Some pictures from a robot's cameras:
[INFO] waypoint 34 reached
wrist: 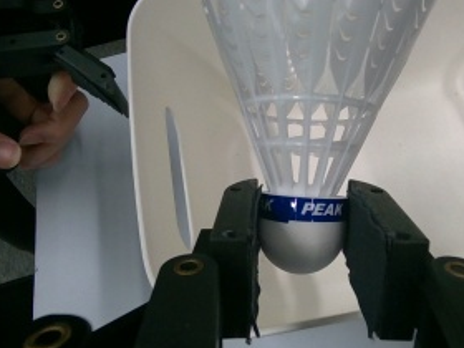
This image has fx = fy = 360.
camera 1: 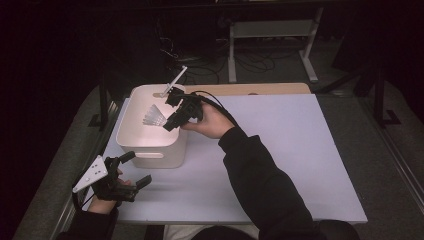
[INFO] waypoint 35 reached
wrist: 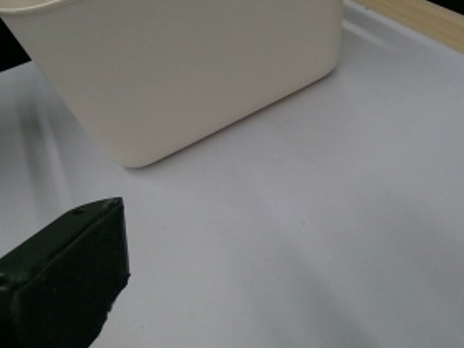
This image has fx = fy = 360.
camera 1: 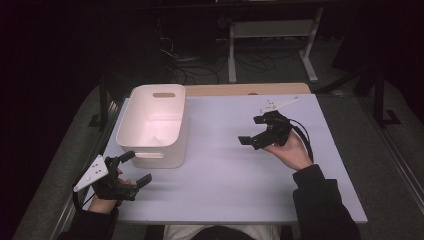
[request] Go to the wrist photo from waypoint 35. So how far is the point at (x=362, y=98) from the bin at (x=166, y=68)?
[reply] 17.9 cm
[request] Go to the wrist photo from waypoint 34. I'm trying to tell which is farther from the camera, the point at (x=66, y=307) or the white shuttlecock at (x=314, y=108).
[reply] the point at (x=66, y=307)
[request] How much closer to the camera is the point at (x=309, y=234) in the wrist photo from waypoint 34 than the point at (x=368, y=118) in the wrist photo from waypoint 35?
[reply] 22.6 cm
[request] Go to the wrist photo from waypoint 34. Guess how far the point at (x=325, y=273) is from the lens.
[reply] 25.3 cm
